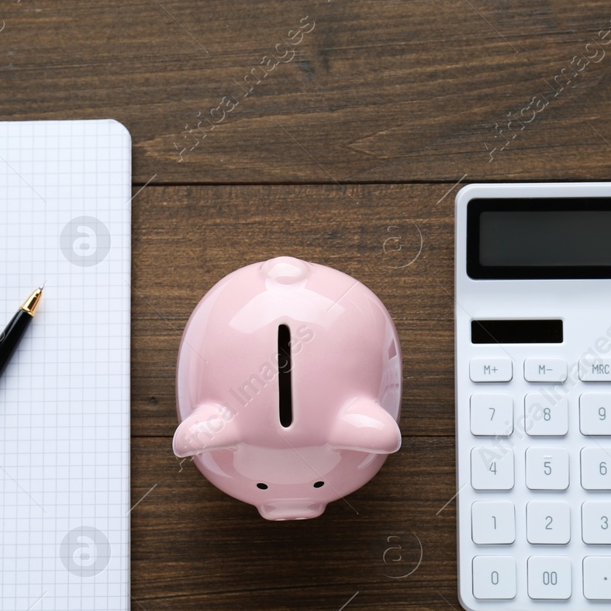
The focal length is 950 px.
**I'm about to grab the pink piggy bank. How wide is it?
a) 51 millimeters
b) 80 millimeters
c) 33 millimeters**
b

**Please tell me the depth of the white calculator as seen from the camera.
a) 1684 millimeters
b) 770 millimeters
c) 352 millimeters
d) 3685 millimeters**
c

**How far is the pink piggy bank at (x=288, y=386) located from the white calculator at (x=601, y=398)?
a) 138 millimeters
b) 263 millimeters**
a

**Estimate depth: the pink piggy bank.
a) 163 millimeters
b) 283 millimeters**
b

